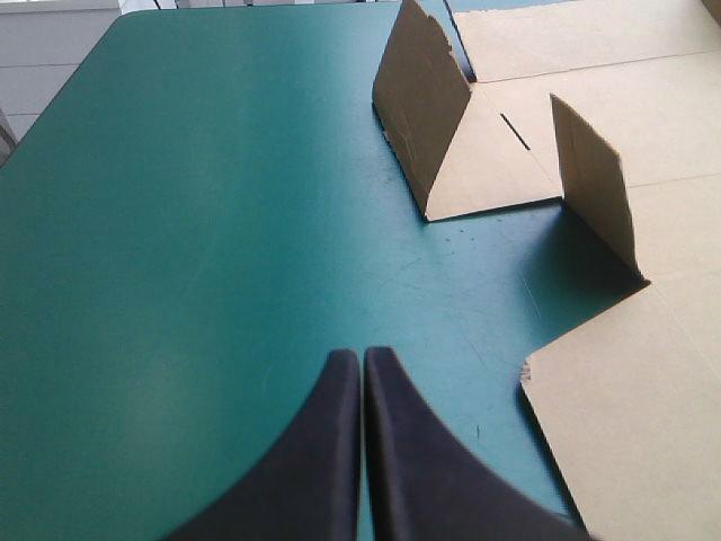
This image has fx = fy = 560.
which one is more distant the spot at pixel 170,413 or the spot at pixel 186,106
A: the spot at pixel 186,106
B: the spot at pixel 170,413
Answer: A
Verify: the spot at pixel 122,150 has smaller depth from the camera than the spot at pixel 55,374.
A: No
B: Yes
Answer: A
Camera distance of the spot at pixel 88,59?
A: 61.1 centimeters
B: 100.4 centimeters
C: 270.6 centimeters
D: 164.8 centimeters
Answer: A
